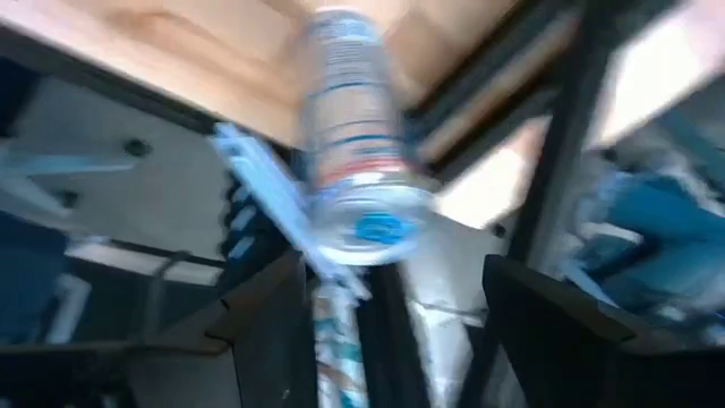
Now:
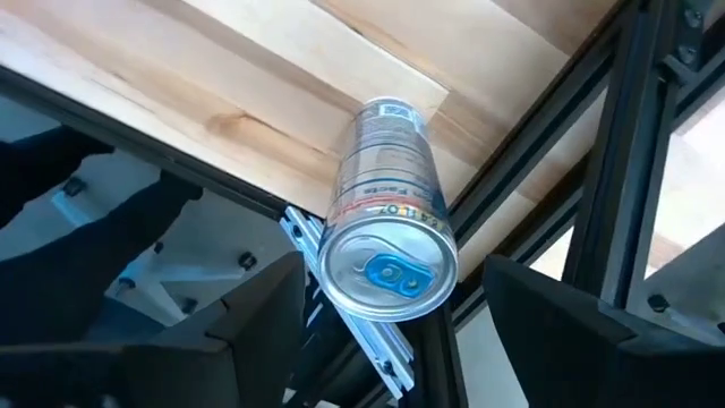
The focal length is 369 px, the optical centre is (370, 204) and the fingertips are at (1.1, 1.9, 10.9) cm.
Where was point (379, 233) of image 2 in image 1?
[370, 198]
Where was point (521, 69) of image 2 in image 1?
out of view
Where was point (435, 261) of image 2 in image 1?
[414, 205]
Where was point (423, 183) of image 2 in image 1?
[395, 128]
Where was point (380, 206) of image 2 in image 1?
[369, 169]
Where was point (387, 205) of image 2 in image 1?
[377, 168]
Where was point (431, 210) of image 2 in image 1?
[407, 161]
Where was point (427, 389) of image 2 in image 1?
[383, 299]
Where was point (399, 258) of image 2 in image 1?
[387, 215]
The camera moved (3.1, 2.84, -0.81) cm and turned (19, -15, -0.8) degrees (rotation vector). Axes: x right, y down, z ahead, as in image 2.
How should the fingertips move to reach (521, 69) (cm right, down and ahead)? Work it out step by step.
In image 1: out of view, so can't triangulate
Depth by eye ≈ 21.8 cm
Right of the camera = (x − centre x) × depth / focal length = (521 − 370) × 21.8 / 369 = 8.9 cm
Down from the camera = (y − centre y) × depth / focal length = (69 − 204) × 21.8 / 369 = -8.0 cm
Offset = (right, down, depth) − fingertips = (8.9, -8.0, 21.8) − (1.1, 1.9, 10.9) = (7.8, -9.9, 10.9) cm
Between the fingers? no
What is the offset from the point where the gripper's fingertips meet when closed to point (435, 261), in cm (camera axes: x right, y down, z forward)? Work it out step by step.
In image 1: (414, 205)
Lens distortion: small
Without the rotation = (414, 205) rotated by (-19, 15, 0.8) degrees = (524, 339)
Shift in x = 524 − 435 = 89 px
Pixels from centre = 524 − 370 = 154 px
Depth = (focal length × move right − pixels from centre × move ahead) / shift = (369 × 3.1 − 154 × (-0.81)) / 89 = (1143.9 − (-124.74)) / 89 = 1268.64 / 89 = 14.3 cm
Right of the camera = (x − centre x) × depth / focal length = (435 − 370) × 14.3 / 369 = 2.5 cm
Down from the camera = (y − centre y) × depth / focal length = (261 − 204) × 14.3 / 369 = 2.2 cm
Offset = (right, down, depth) − fingertips = (2.5, 2.2, 14.3) − (1.1, 1.9, 10.9) = (1.4, 0.3, 3.4) cm
Between the fingers? no
